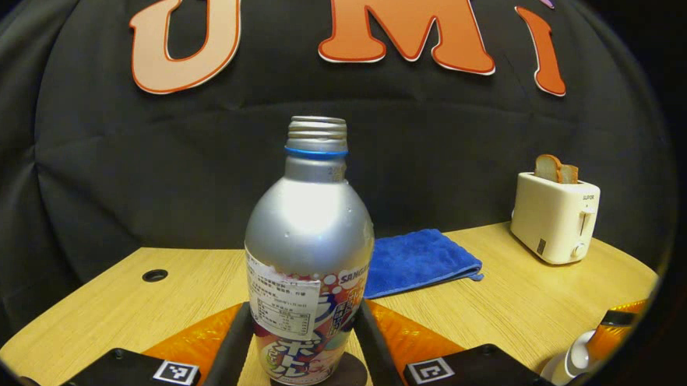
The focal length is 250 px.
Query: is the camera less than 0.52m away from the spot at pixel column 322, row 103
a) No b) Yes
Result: b
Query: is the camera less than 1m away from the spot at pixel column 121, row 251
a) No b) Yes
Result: b
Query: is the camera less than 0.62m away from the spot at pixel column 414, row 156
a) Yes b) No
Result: a
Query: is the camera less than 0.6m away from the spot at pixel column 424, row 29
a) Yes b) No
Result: a
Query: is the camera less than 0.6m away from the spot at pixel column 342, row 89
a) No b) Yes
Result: b
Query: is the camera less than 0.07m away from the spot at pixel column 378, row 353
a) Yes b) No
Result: b
